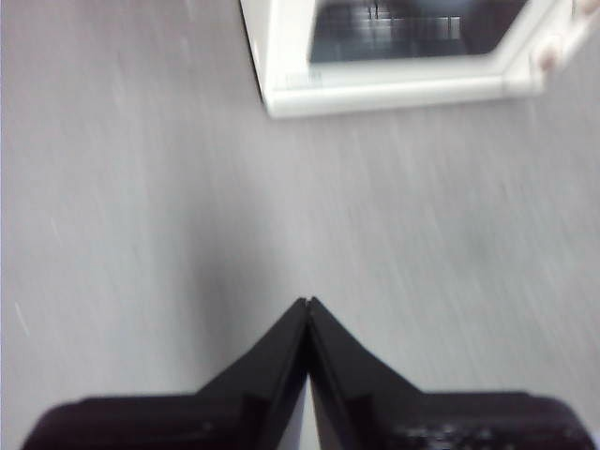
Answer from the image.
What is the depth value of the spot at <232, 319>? 394 mm
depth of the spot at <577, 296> 453 mm
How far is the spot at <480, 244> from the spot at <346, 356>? 416 mm
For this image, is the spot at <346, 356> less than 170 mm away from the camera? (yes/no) yes
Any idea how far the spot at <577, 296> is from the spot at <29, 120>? 617 mm
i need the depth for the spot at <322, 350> 96 mm
